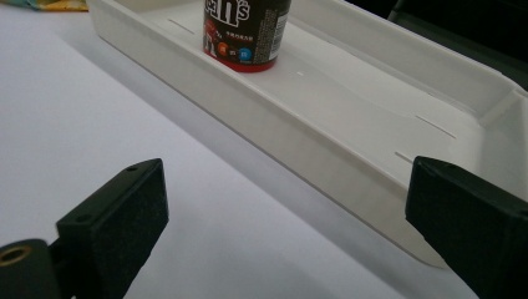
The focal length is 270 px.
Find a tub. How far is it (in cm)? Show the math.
Position in the image: (245, 34)
Opposite edges: (203, 36), (282, 36)
Apparent size = 282 - 203 = 79 px
True size: about 6.1 cm
Depth = focal length * true size / apparent size = 270 * 6.1 / 79 = 20.8 cm
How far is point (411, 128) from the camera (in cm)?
21.7
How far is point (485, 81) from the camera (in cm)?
24.2
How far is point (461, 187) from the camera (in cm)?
7.1
